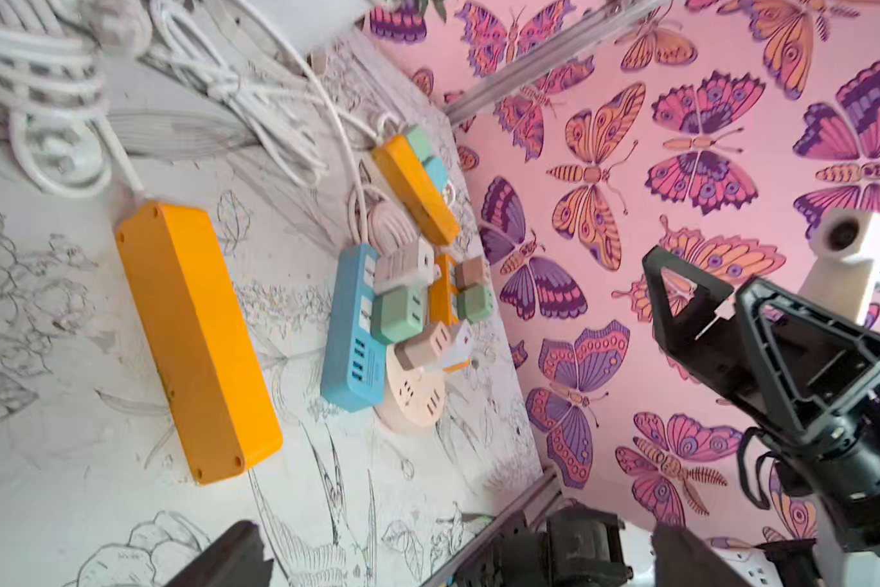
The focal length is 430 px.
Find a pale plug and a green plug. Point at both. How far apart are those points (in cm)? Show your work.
Pale plug: at (404, 266), depth: about 42.4 cm
Green plug: at (401, 314), depth: about 39.9 cm
Offset across the image: about 4.3 cm
Depth offset = 42.4 - 39.9 = 2.5 cm
Straight-line distance = sqrt(offset across the image^2 + depth offset^2) = sqrt(4.3^2 + 2.5^2) = 5.0 cm
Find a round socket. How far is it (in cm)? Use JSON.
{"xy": [417, 395], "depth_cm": 44.5}
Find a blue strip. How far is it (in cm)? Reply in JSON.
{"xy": [350, 353], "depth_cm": 37.6}
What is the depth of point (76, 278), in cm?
24.3
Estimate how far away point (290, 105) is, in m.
0.450
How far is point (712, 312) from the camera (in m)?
0.309
